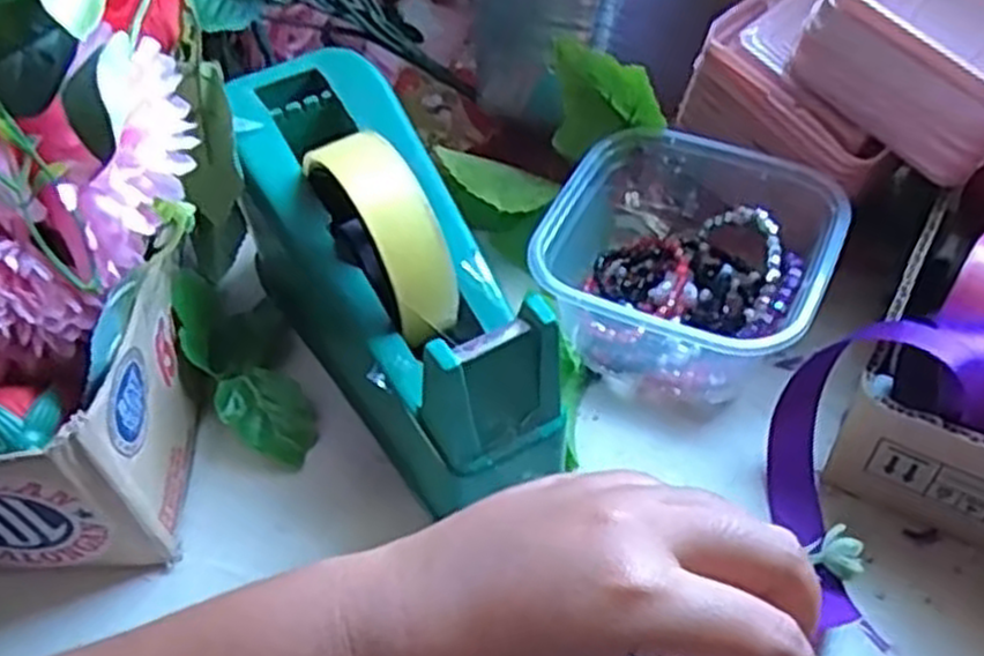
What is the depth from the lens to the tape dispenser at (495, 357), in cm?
36.1
